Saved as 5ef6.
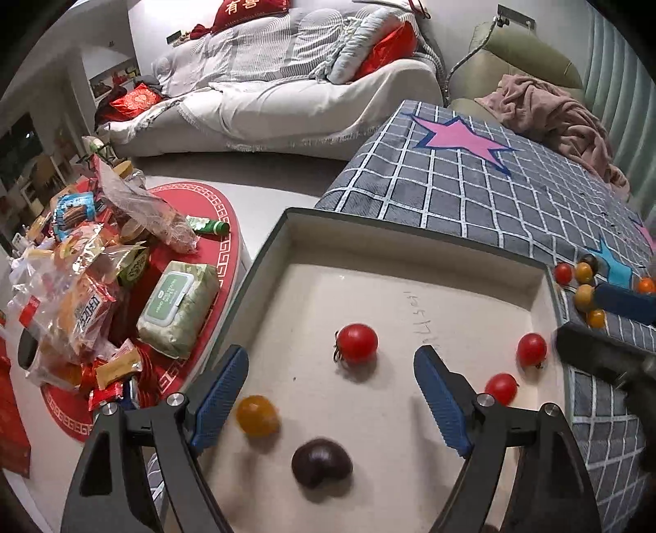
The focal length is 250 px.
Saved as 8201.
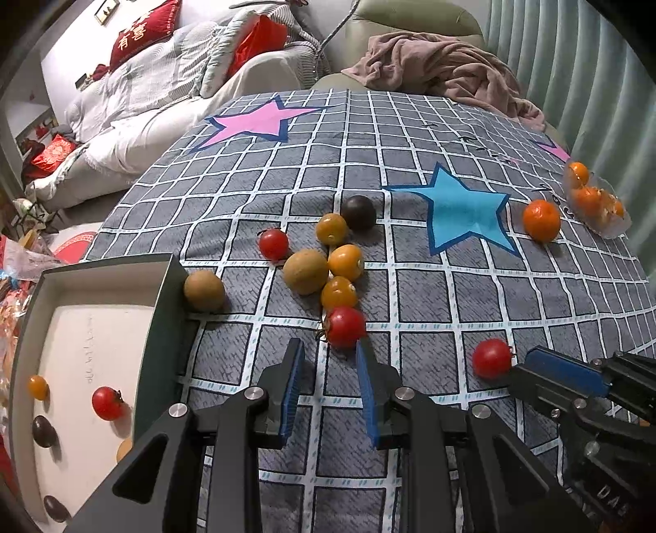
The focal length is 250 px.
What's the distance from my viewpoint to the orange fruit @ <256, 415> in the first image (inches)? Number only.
4.3
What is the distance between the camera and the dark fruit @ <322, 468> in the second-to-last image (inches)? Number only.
3.6
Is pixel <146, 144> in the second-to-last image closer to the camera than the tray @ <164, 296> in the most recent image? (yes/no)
No
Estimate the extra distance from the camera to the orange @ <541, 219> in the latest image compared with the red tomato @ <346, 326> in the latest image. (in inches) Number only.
1.3
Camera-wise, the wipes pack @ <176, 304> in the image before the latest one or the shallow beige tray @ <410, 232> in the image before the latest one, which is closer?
shallow beige tray
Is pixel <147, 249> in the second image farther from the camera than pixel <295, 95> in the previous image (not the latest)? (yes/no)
No
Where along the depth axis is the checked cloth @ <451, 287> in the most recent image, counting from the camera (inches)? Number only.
5.9
